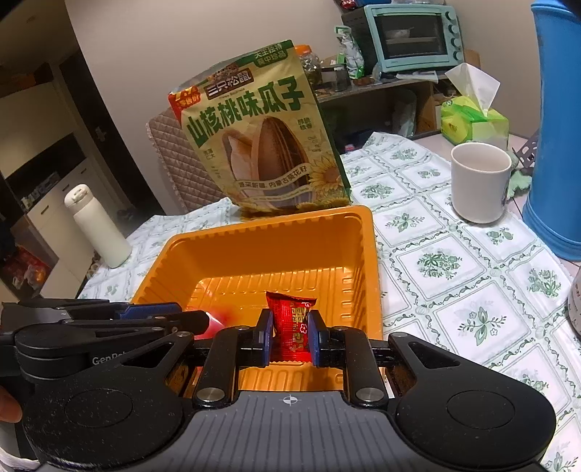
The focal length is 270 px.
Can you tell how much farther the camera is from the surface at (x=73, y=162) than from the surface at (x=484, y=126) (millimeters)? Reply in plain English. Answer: The difference in camera distance, the surface at (x=73, y=162) minus the surface at (x=484, y=126), is 1714 millimetres.
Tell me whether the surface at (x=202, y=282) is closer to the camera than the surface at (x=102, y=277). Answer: Yep
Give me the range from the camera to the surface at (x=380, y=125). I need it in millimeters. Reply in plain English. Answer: The range from the camera to the surface at (x=380, y=125) is 1212 millimetres.
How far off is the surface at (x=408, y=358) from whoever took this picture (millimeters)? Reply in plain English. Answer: The scene depth at the surface at (x=408, y=358) is 71 millimetres.
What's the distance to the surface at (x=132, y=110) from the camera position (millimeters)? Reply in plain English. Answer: The distance from the camera to the surface at (x=132, y=110) comes out to 1006 millimetres.
